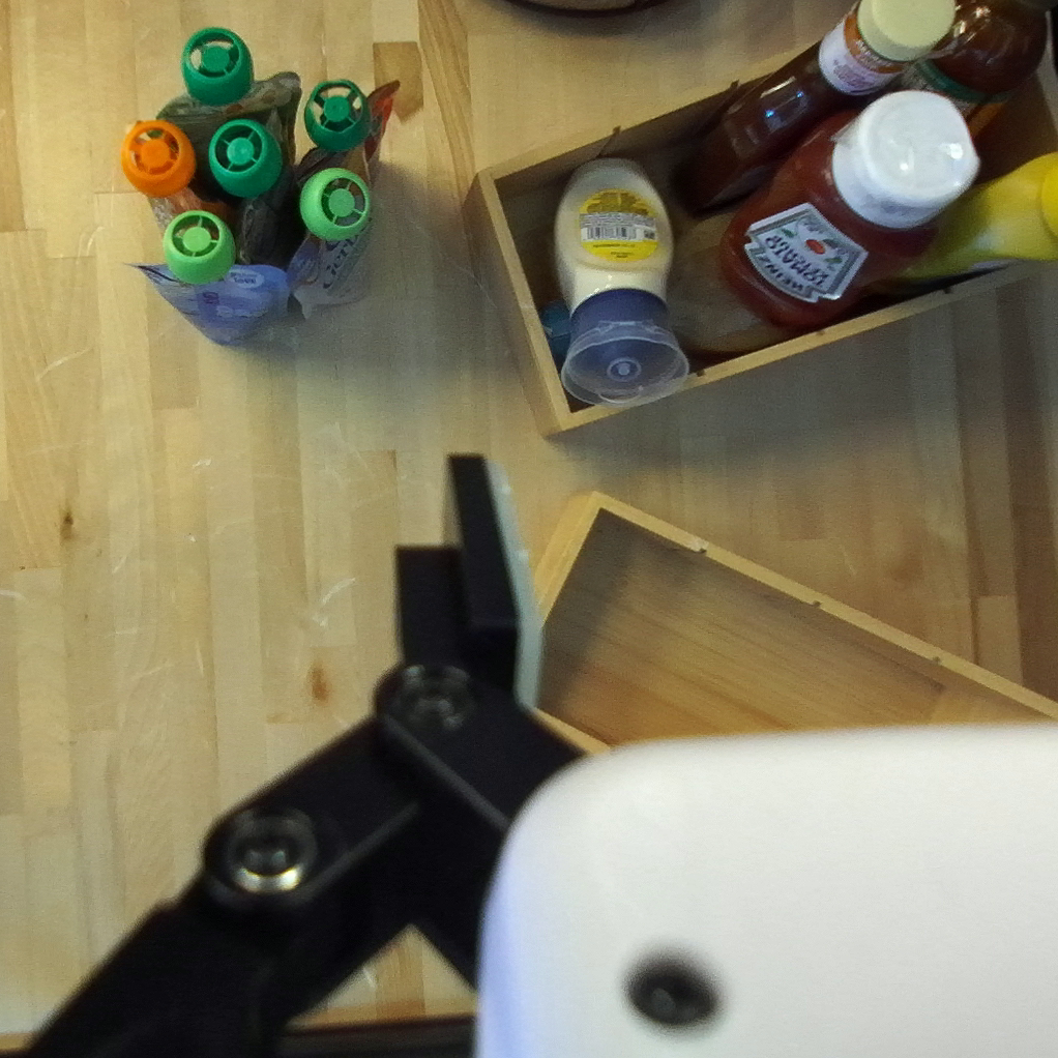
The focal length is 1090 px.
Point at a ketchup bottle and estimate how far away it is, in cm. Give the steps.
Position in the image: (833, 229)
Edge pixels: (794, 152), (909, 263)
Span in the image = √((909 − 794)² + (263 − 152)²) = 160 px
Physical span ≈ 7.2 cm
Depth = focal length × physical span / span in the image = 1090 × 7.2 / 160 = 49.0 cm
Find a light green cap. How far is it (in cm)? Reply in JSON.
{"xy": [198, 240], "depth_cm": 48.9}
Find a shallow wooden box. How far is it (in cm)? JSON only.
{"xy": [516, 186], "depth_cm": 60.0}
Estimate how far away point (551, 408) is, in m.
0.59
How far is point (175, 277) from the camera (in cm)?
53.1
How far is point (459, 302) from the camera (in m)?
0.64
